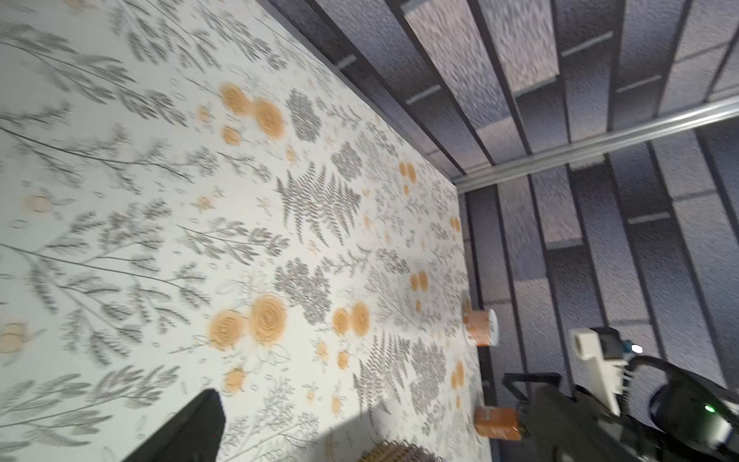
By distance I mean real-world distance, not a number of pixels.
* **Distance (pixel (577, 375), pixel (424, 14)):** 76.3 centimetres
* **camera depth of pixel (248, 134):** 31.4 centimetres
* **distance camera to pixel (565, 31):** 48.6 centimetres
